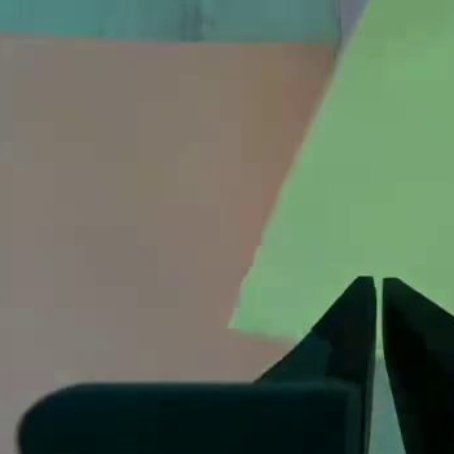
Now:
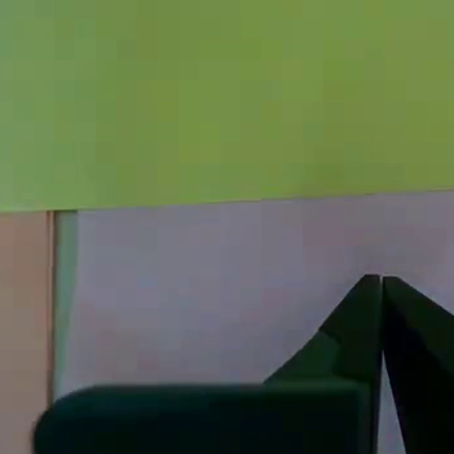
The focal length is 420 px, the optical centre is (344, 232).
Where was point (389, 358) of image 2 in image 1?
on the gripper
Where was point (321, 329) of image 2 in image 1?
on the gripper
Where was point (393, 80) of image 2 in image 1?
out of view
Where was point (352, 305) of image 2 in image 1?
on the gripper
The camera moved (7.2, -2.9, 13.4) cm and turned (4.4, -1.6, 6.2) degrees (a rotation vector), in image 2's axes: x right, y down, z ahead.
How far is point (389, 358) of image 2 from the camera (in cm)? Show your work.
In image 1: it moves with the camera, so can't triangulate
Estimated depth ≈ 8.9 cm
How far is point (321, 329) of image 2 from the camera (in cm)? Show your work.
In image 1: it moves with the camera, so can't triangulate
Estimated depth ≈ 7.4 cm
